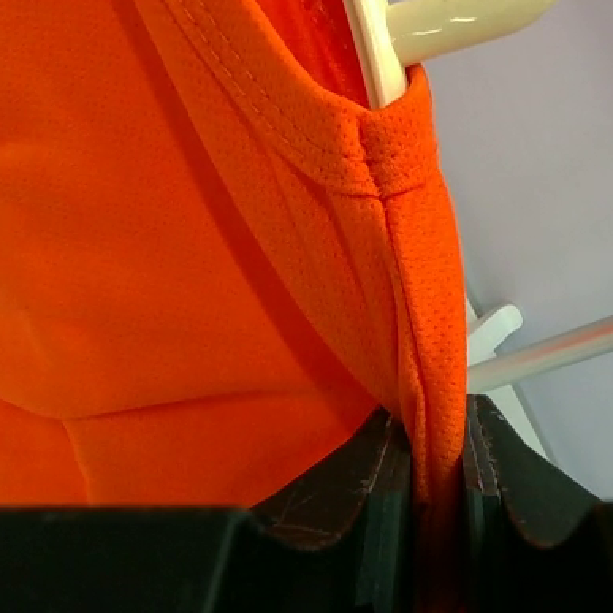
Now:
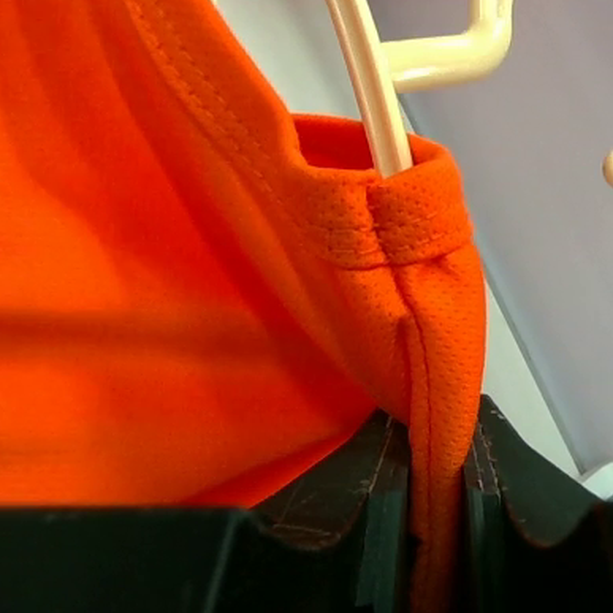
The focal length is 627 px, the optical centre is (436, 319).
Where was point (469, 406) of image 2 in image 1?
moved
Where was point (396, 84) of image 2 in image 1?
moved
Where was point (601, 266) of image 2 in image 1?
[501, 105]
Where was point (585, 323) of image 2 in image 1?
[484, 166]
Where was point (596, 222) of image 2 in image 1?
[498, 55]
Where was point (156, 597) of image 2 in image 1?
on the gripper
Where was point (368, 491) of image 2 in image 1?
on the gripper
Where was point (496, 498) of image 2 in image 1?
on the gripper
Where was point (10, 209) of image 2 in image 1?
out of view
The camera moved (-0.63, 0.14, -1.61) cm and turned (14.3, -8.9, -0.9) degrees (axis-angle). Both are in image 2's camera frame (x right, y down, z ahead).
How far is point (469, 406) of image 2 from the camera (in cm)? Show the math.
In image 1: it moved, so can't triangulate
Depth by eye ≈ 9.8 cm
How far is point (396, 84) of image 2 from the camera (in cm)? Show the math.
In image 1: it moved, so can't triangulate
Depth by eye ≈ 10.5 cm
